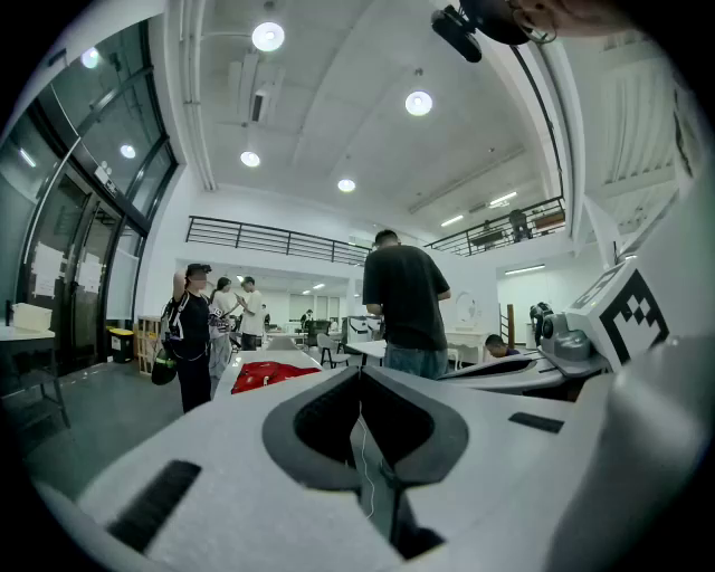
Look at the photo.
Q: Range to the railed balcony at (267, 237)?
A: It's roughly 184.1in from the lens.
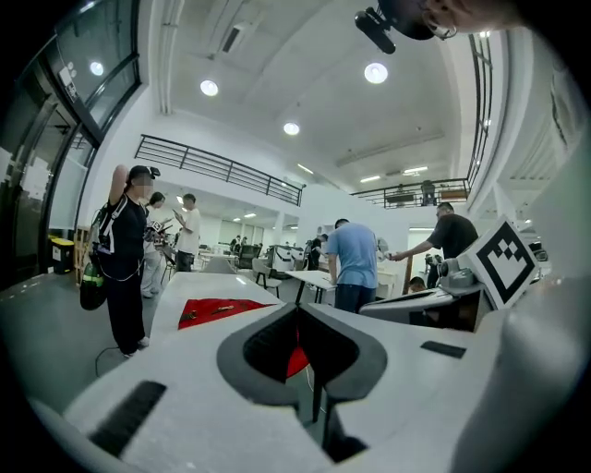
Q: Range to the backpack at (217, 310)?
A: It's roughly 14.7in from the lens.
